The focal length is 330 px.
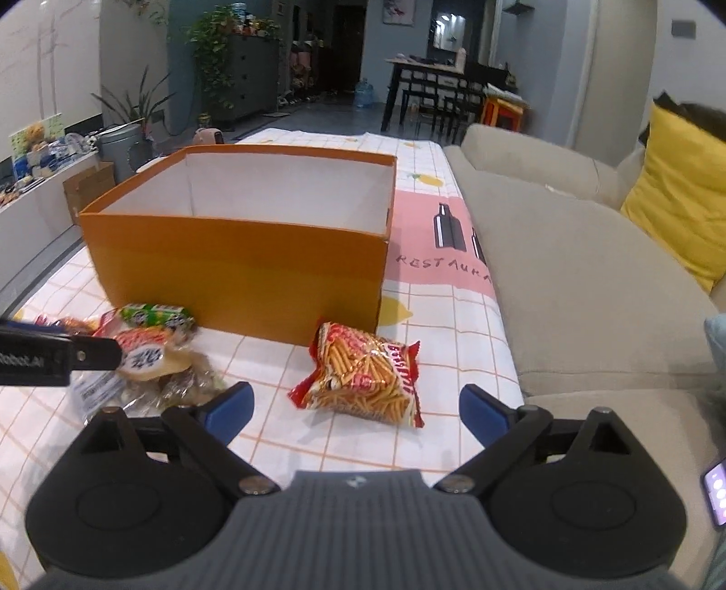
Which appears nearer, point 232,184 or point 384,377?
point 384,377

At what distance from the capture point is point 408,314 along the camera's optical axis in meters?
0.334

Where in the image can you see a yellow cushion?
(681,195)

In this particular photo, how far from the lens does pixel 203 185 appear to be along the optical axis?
422 mm

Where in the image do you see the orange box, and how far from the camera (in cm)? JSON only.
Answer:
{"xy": [241, 268], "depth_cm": 24.5}

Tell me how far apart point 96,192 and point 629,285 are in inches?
78.13

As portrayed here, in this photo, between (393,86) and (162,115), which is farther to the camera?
(393,86)

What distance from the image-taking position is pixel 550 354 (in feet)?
1.060

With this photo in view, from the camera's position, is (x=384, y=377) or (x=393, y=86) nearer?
(x=384, y=377)

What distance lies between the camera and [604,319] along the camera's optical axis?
364mm

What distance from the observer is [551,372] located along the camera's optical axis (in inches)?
12.01

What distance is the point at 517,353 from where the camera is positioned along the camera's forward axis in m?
0.322

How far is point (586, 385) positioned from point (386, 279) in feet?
0.825

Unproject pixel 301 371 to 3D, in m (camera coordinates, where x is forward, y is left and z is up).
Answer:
(0.271, 0.045, -0.052)

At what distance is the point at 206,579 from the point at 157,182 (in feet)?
1.430

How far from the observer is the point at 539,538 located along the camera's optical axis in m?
0.039

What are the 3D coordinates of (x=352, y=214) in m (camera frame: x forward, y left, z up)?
(0.428, 0.005, 0.119)

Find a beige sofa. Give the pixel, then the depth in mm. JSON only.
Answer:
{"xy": [567, 272], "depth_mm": 439}

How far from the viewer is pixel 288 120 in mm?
3117

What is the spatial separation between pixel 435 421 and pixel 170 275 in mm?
246
